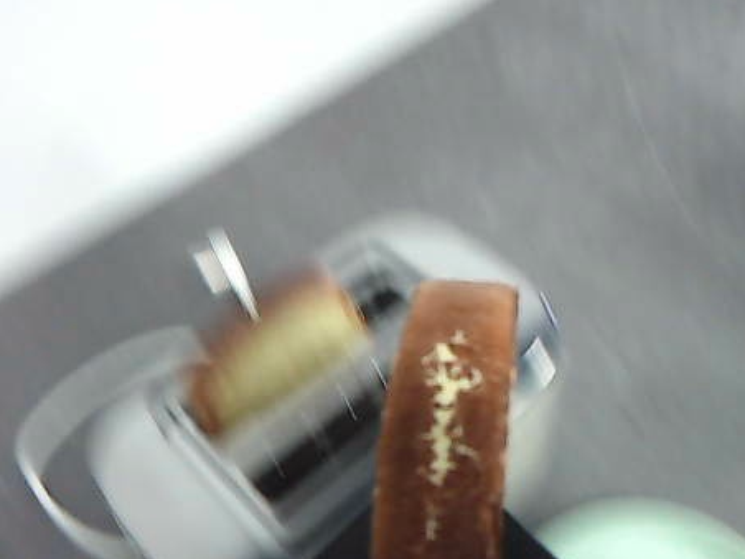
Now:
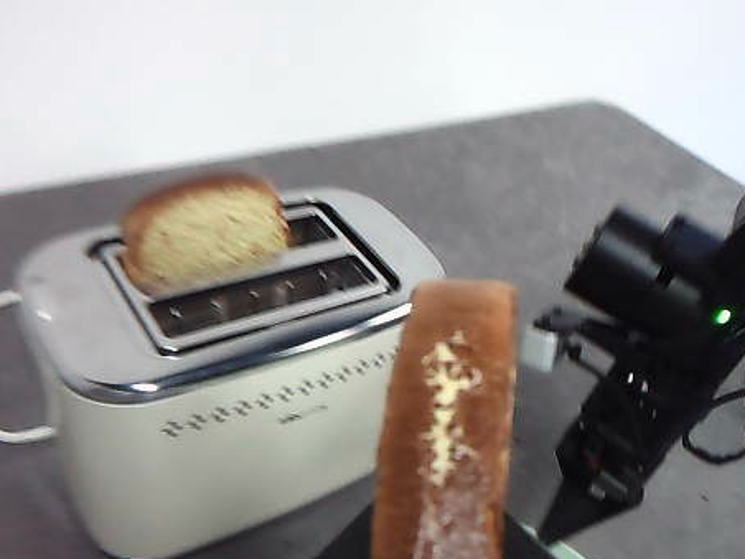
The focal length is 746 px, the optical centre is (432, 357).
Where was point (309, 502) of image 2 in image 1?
hidden
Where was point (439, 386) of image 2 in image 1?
moved
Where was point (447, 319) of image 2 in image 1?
moved
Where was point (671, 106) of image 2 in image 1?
out of view
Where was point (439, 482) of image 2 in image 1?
moved
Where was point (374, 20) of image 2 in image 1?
out of view
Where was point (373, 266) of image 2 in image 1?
hidden
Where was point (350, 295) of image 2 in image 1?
hidden
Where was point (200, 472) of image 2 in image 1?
out of view
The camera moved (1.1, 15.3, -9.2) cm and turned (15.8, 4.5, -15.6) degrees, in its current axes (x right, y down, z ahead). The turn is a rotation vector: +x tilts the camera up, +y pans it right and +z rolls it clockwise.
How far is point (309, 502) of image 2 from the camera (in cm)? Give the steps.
Same point in image 1: hidden, so can't triangulate
Depth: about 54.7 cm
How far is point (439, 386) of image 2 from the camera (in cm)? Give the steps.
Same point in image 1: it moved, so can't triangulate
Depth: about 9.1 cm
